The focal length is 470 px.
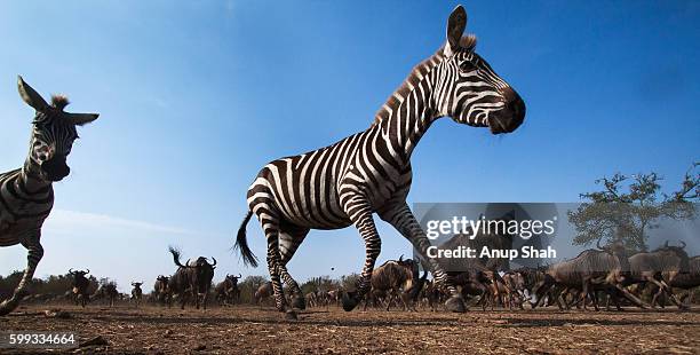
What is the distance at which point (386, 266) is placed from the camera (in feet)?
59.2

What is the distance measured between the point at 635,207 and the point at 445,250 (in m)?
24.3

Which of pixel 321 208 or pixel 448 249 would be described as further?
pixel 448 249

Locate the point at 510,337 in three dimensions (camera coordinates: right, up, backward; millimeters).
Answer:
(1228, -1219, -3613)

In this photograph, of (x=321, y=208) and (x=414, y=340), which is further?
(x=321, y=208)

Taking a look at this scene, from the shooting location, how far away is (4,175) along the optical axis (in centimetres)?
730

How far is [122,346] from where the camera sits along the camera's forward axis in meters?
3.07

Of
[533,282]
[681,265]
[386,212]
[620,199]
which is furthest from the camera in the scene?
[620,199]

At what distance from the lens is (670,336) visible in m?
3.82

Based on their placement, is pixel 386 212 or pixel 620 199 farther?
pixel 620 199

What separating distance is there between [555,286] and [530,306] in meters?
1.55

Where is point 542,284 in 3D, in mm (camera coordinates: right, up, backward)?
(7246, -4021, -17781)

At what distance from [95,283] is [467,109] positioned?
114ft

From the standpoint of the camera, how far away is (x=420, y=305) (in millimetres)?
21562

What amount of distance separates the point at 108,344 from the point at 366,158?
11.9 ft

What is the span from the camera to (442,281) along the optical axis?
5.52 meters

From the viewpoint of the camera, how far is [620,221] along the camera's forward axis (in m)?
35.2

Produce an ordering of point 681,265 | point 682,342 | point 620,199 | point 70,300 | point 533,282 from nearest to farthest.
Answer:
point 682,342
point 681,265
point 533,282
point 70,300
point 620,199

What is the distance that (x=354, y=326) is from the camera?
4562 mm

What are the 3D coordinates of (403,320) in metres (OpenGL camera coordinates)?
(0.67, -1.78, -5.92)

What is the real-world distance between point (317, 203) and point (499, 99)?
2.71m

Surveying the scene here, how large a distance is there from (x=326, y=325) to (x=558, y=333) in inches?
83.4

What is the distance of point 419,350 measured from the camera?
2.98 m
